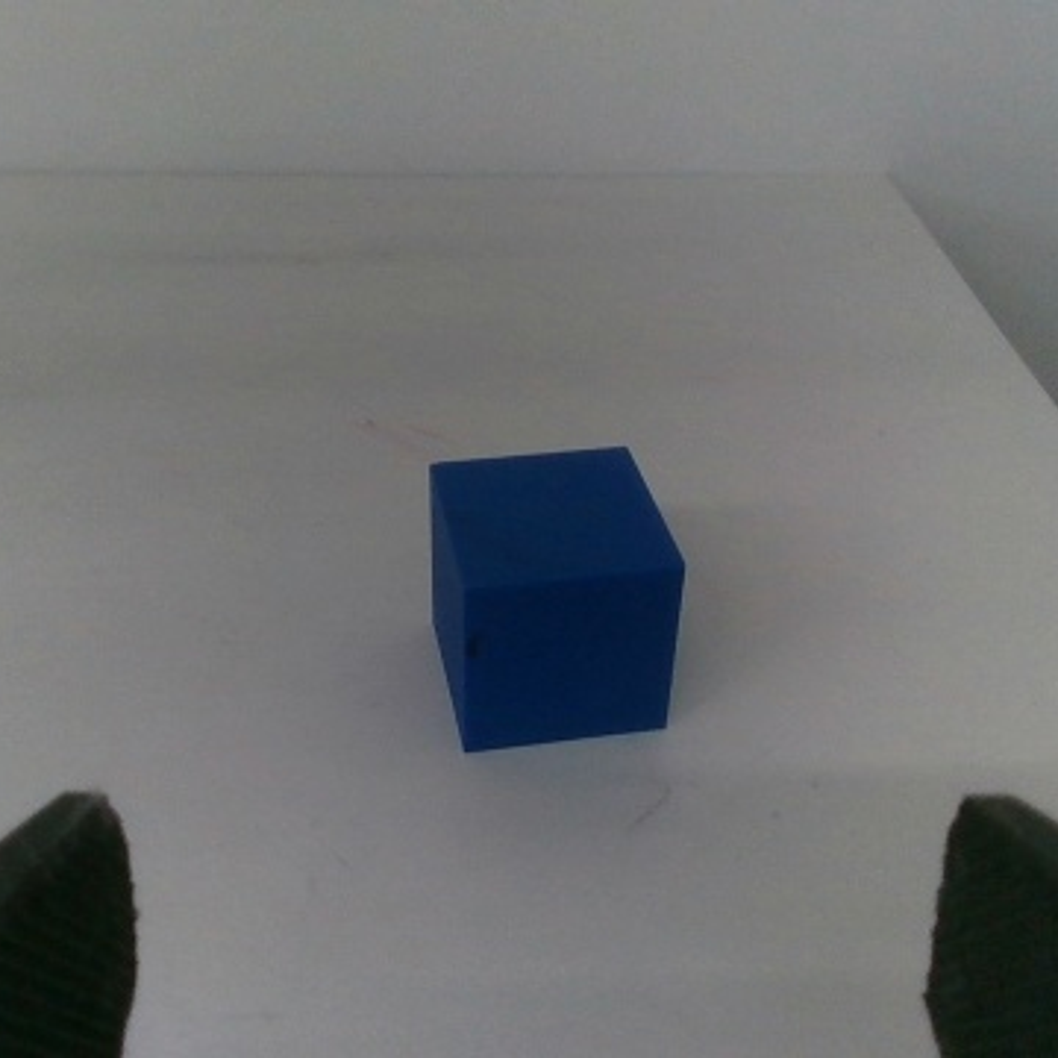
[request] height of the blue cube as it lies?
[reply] 5.0 cm
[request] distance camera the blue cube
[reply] 28.6 cm
